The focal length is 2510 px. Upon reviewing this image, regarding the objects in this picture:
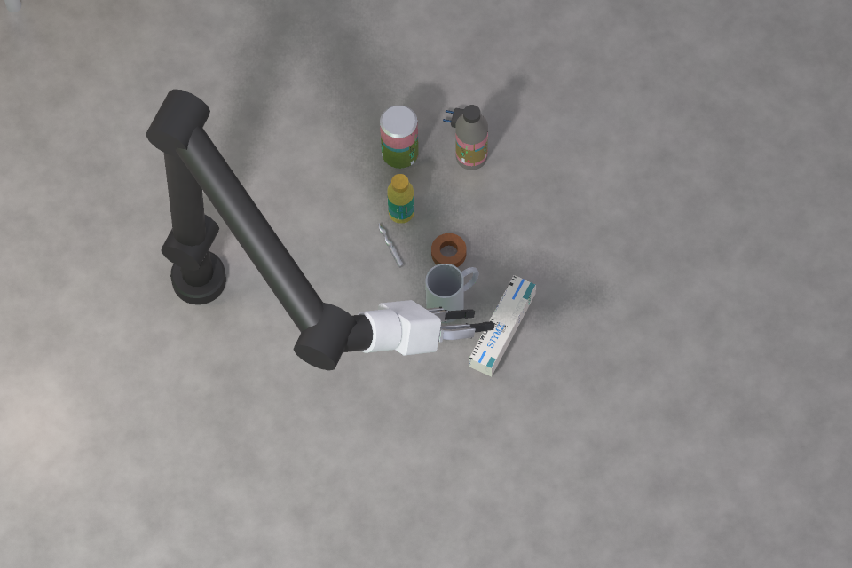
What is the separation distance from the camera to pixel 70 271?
14.486 feet

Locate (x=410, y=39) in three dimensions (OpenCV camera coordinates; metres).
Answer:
(-0.029, -0.449, 4.611)

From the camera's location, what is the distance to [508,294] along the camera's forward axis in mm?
4342

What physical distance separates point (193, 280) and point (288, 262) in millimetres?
526

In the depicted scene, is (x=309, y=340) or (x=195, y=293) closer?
(x=309, y=340)

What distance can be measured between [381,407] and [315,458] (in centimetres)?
14.4

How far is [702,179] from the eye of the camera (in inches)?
176.25

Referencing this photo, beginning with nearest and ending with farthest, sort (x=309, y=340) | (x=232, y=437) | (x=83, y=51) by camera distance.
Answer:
1. (x=309, y=340)
2. (x=232, y=437)
3. (x=83, y=51)

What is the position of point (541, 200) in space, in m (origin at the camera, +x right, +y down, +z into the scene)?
(0.206, -0.149, 4.463)

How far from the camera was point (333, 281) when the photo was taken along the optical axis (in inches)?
173.20

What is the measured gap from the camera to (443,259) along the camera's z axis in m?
4.394

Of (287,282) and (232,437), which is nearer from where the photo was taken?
(287,282)

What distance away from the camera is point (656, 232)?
4433 millimetres

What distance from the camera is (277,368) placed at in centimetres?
432.9

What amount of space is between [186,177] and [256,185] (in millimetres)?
504

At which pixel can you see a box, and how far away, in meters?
[504,326], 4.316 meters

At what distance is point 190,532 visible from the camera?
13.784 feet

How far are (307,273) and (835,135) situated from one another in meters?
0.982

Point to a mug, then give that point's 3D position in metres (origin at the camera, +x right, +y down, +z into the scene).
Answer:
(447, 287), at (0.038, 0.005, 4.375)
